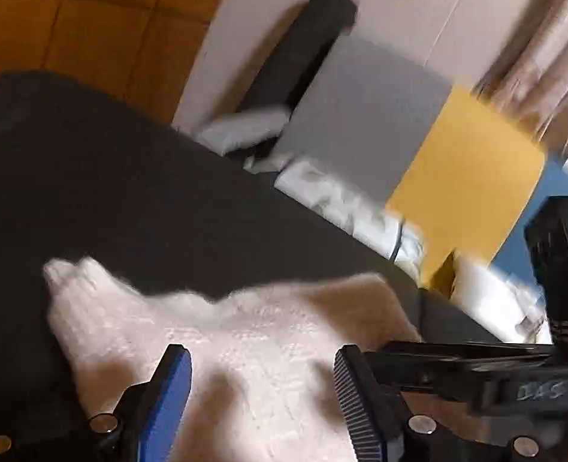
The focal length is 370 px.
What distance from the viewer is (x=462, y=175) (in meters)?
1.054

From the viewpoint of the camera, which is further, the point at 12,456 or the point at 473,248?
the point at 473,248

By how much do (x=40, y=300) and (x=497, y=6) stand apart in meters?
1.601

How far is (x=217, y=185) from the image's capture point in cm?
50.4

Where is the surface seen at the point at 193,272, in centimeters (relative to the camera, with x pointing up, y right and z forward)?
(-4.0, -8.8, 34.9)

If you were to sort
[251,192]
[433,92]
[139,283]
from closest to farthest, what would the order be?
[139,283]
[251,192]
[433,92]

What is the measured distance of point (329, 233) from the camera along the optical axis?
0.539m

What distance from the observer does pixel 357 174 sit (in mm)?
1133

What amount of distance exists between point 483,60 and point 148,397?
149.9 centimetres

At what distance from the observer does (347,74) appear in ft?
3.659

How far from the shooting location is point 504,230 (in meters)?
1.040

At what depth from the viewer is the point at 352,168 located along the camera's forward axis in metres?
1.134

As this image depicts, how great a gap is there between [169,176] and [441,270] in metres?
0.950

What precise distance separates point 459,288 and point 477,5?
106.2cm

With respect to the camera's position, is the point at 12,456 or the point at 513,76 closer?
the point at 12,456

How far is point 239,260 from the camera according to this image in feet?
1.291

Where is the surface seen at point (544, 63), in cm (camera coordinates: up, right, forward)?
(61.1, 93.7, 97.5)

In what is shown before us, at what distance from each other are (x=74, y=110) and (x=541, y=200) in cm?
129.4

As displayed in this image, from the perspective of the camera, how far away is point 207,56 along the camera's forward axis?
1.456 metres

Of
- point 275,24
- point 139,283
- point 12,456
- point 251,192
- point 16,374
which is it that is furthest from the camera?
point 275,24

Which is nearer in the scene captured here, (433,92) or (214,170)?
(214,170)

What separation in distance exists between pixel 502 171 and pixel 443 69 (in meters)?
0.466

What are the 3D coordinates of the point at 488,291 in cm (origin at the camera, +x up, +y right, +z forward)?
(-16.5, 58.7, 93.0)
